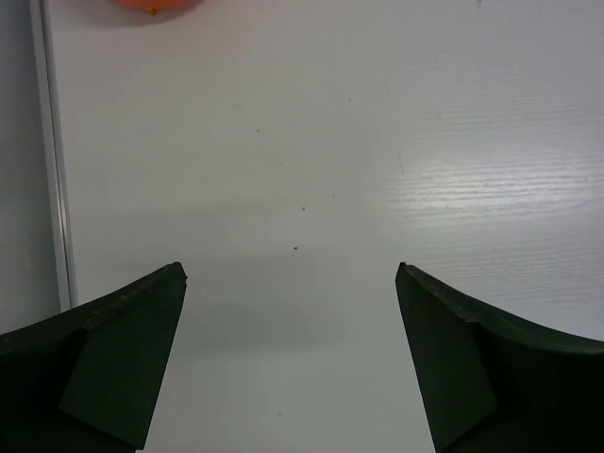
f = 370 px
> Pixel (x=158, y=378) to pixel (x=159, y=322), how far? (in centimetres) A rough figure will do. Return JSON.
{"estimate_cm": 2}
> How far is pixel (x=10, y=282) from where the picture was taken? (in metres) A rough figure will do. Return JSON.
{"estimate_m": 0.32}
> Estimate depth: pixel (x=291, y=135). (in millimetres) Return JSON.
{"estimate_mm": 298}
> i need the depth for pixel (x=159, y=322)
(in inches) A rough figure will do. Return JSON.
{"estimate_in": 5}
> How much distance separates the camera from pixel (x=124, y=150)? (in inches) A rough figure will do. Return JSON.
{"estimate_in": 12}
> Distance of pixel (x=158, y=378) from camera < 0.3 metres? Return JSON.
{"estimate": true}
